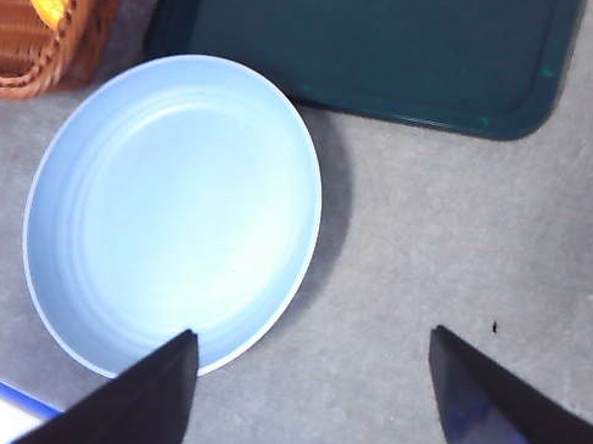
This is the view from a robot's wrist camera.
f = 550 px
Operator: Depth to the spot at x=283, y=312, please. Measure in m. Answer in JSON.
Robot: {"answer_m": 0.287}
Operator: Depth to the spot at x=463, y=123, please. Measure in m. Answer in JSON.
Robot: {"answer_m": 0.296}
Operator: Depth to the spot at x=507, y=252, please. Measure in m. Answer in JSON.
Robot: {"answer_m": 0.281}
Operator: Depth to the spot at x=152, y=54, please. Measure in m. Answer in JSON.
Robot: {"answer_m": 0.379}
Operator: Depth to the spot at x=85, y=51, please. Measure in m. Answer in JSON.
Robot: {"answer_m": 0.368}
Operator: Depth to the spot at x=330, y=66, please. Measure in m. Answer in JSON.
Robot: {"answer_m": 0.332}
